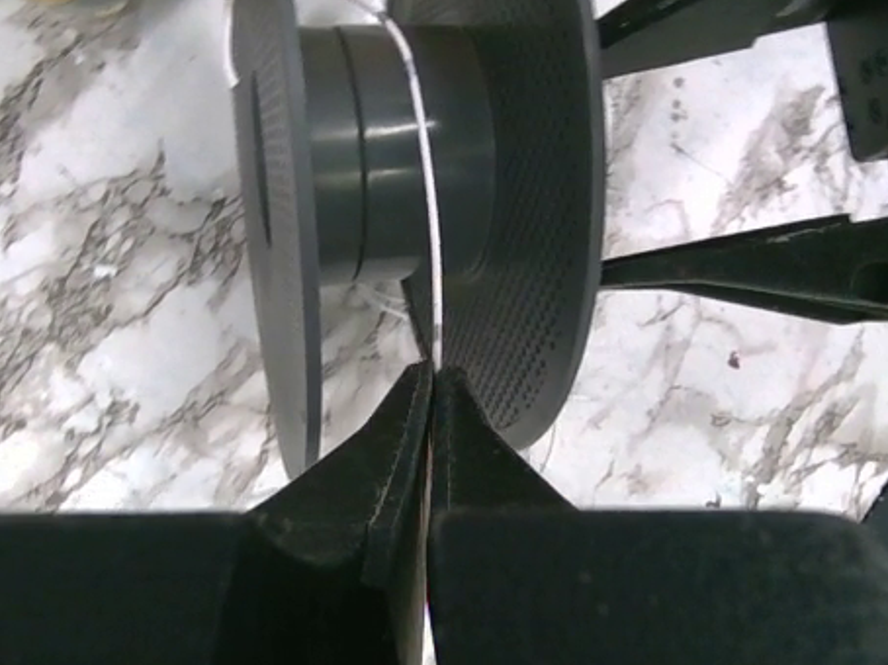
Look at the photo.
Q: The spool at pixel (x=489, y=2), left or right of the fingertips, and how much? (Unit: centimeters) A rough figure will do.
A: About 1 cm to the right.
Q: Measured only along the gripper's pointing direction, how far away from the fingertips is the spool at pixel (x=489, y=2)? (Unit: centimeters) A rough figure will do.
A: Roughly 10 cm ahead of the tips.
